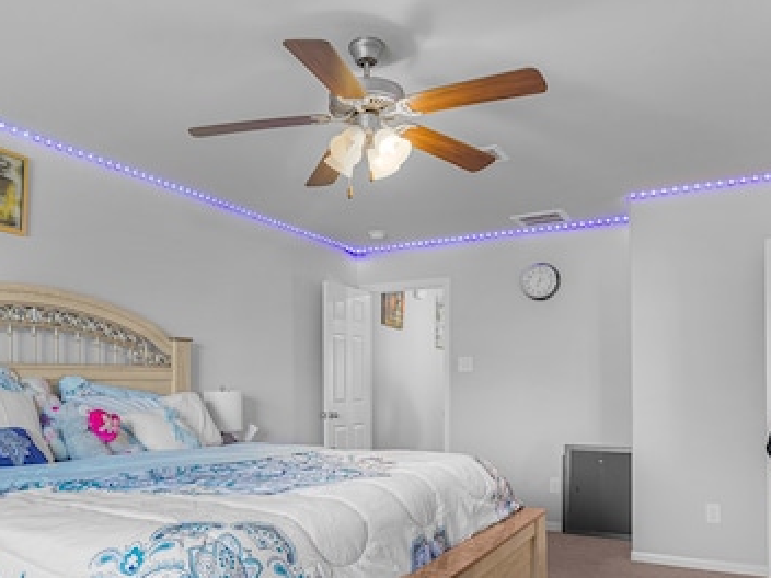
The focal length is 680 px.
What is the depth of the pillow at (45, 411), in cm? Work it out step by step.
Edge pixels: (34, 376), (67, 459)
True size ~ 39.9 cm
Size in the image = sqrt((67 - 34)**2 + (459 - 376)**2) = 89 px
Distance = focal length * true size / size in the image = 680 * 39.9 / 89 = 304.9 cm
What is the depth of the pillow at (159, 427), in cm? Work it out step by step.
Edge pixels: (119, 414), (198, 445)
True size ~ 41.4 cm
Size in the image = sqrt((198 - 119)**2 + (445 - 414)**2) = 85 px
Distance = focal length * true size / size in the image = 680 * 41.4 / 85 = 331.2 cm
